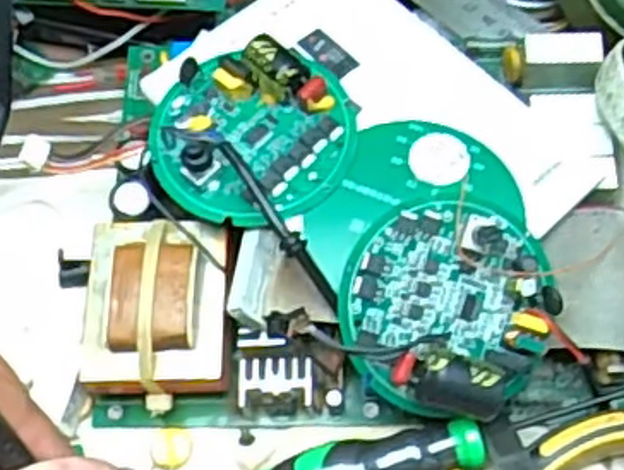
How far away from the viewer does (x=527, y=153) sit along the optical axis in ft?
1.126

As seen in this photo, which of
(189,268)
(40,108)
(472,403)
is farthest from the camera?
(40,108)

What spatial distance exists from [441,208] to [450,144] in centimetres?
3.3

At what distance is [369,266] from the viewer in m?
0.315

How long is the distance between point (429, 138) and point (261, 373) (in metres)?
0.100

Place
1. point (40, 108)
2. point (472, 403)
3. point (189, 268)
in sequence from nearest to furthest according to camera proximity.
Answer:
point (472, 403), point (189, 268), point (40, 108)

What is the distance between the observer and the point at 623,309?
32.1cm

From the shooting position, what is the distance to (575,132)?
349mm

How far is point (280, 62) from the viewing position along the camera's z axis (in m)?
0.340

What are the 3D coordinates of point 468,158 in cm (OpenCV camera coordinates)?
(5.5, -2.7, 33.8)

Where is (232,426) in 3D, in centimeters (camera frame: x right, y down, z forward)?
(-2.8, 6.8, 34.7)

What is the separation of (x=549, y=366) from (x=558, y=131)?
84 mm

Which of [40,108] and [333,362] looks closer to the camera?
[333,362]

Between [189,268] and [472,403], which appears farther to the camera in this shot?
[189,268]

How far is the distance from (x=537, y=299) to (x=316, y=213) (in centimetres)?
7.9

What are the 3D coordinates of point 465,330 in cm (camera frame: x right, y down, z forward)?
(5.1, 3.1, 32.0)

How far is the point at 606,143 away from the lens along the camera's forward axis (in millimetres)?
347

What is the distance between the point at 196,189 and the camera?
336 millimetres

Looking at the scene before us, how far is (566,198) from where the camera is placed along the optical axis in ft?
1.087

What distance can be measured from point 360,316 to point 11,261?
0.146 m

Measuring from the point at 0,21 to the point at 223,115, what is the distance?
86 millimetres

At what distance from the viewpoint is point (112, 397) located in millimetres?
356
